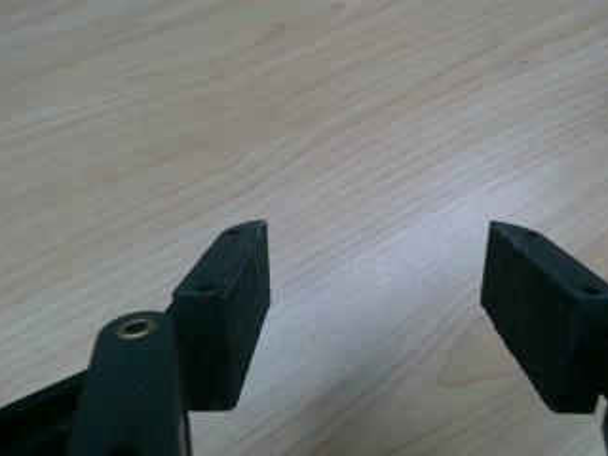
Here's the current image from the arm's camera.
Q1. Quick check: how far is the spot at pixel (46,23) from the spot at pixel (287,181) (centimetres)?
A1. Straight line: 23.0 cm.

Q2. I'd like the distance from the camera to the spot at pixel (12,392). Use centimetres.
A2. Depth: 14.7 cm.

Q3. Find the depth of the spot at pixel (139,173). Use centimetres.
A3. Somewhere near 19.9 cm.

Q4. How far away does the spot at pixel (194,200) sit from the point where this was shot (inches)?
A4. Its depth is about 7.3 in.

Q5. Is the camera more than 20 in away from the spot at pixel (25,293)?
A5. No.

